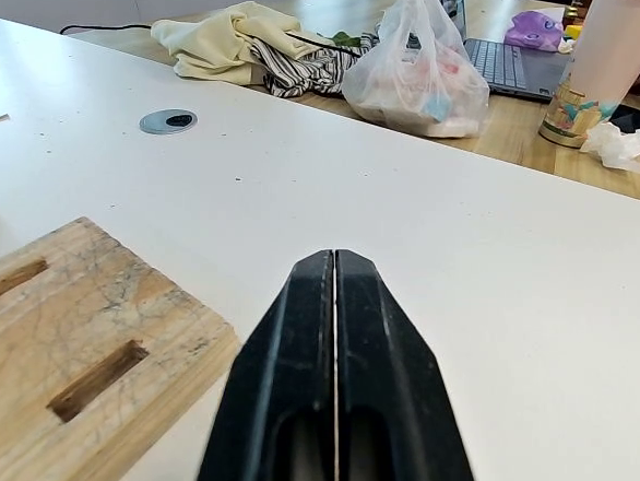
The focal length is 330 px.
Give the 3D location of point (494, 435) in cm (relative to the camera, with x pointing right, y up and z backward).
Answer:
(8.6, -9.7, -16.0)

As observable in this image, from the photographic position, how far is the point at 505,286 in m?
0.233

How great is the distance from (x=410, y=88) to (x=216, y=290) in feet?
1.089

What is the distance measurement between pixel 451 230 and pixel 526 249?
2.34 inches

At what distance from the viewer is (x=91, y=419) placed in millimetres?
133

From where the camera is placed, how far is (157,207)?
0.286 meters

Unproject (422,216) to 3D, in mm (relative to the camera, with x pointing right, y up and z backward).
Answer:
(90, 21, -291)

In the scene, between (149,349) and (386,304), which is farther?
(149,349)

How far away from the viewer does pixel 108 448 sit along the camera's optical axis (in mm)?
129

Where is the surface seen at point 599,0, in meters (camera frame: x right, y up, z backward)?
(0.300, 0.258, -0.345)

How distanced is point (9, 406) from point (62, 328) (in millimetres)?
37

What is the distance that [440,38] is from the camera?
429mm

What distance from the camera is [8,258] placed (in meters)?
0.193

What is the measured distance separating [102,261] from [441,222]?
0.822 ft

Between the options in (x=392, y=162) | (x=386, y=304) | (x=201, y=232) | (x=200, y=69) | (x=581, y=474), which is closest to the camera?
(x=386, y=304)

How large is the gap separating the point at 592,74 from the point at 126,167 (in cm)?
51.4

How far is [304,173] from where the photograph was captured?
1.106ft

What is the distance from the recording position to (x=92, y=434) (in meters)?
0.130

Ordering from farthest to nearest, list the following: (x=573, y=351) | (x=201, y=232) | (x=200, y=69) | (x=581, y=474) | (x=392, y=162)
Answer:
(x=200, y=69) → (x=392, y=162) → (x=201, y=232) → (x=573, y=351) → (x=581, y=474)

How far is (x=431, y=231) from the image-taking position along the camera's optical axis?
0.277m

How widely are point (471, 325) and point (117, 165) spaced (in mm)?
342

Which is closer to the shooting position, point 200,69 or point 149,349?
point 149,349

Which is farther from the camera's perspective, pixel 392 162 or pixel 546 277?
pixel 392 162
